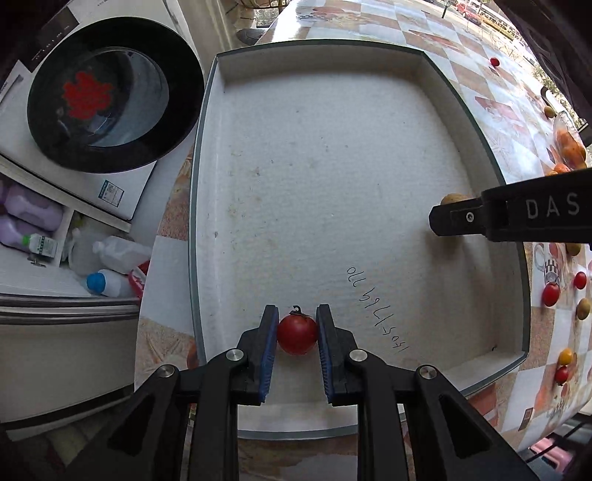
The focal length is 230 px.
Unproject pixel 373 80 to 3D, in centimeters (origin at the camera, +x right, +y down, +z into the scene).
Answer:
(7.3, -16.6, 16.5)

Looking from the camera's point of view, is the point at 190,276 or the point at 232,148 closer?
the point at 190,276

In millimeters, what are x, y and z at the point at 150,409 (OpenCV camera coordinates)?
(-47, 50, 48)

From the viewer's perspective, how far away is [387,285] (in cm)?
13.0

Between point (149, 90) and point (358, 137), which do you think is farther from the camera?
point (149, 90)

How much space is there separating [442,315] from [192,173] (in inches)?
7.10

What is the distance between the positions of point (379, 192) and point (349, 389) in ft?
0.397

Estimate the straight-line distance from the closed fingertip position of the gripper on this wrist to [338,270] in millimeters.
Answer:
34

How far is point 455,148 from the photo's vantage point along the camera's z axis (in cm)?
14.9

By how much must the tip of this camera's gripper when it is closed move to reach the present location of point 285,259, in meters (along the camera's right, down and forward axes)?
(-0.007, -0.031, 0.006)

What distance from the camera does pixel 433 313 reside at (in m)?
0.126

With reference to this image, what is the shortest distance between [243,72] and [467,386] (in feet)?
1.017

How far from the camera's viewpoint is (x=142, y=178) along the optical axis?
0.716 metres

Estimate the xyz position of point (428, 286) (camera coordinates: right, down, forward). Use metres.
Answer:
(0.084, 0.022, 0.129)

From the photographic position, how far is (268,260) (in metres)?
0.137

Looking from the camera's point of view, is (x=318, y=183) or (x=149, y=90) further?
(x=149, y=90)

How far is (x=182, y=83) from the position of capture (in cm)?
34.3

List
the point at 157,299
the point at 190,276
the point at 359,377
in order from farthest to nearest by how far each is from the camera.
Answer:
1. the point at 157,299
2. the point at 190,276
3. the point at 359,377

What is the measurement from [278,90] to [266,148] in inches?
2.73

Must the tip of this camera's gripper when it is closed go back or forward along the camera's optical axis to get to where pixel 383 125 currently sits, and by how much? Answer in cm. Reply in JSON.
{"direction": "forward", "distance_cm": 2.2}

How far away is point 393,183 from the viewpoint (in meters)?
0.142

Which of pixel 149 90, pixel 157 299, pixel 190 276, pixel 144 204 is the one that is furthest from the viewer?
pixel 144 204

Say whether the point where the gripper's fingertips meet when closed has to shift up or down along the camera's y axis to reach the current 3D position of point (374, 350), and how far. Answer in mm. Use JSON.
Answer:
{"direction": "down", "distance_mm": 24}

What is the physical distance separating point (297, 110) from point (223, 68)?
0.092 metres

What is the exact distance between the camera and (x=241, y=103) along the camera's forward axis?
165 millimetres

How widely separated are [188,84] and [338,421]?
581 mm

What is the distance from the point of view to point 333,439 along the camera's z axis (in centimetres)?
11.3
